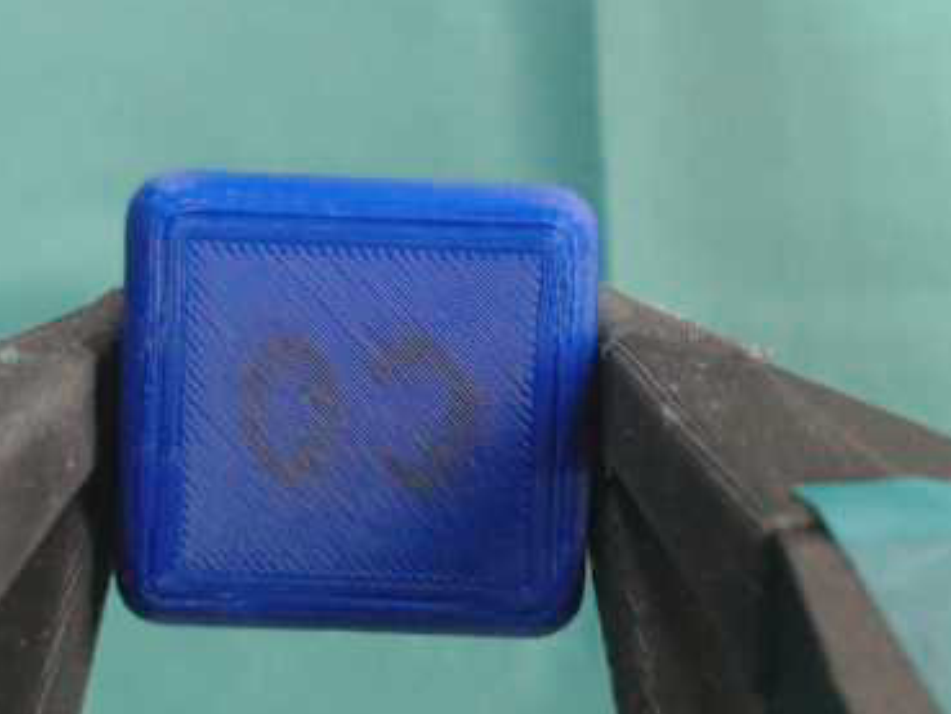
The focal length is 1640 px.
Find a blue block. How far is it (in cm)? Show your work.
Location: (359, 359)
Edge pixels: (123, 394), (584, 411)
Apparent size = sqrt((584 - 123)**2 + (411 - 394)**2) = 461 px
Physical size ~ 4.1 cm
Depth = focal length * physical size / apparent size = 1640 * 4.1 / 461 = 14.6 cm
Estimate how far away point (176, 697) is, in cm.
38.5
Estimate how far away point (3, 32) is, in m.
0.431
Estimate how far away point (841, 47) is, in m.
0.434
